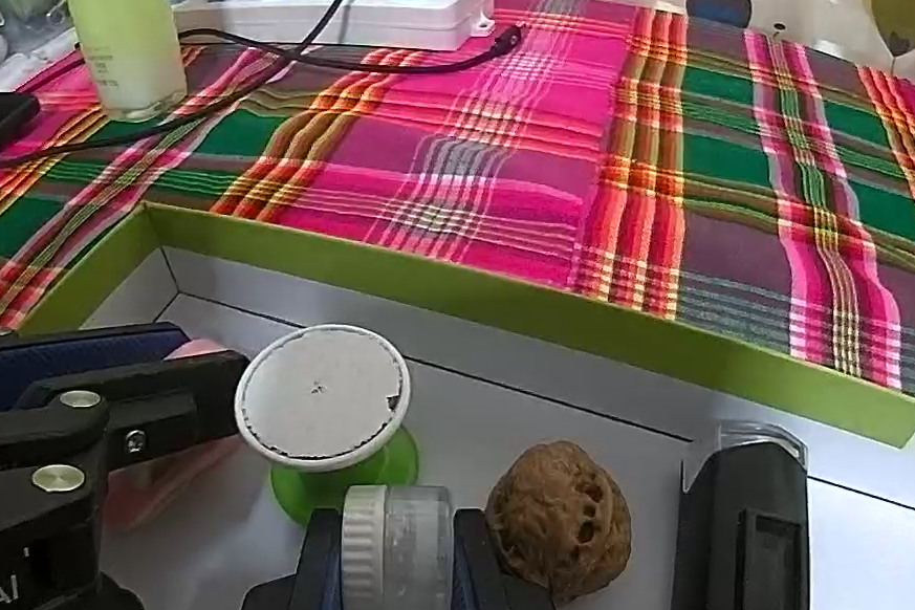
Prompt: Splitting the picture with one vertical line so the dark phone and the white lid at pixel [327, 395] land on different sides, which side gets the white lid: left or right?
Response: right

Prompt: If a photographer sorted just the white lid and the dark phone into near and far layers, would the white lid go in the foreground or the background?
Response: the foreground

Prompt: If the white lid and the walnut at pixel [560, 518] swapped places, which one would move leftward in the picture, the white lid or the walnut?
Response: the walnut

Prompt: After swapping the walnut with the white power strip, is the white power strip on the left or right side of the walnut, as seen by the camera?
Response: right

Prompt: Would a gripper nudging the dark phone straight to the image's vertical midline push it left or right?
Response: right

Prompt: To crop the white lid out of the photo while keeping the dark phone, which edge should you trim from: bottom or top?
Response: bottom

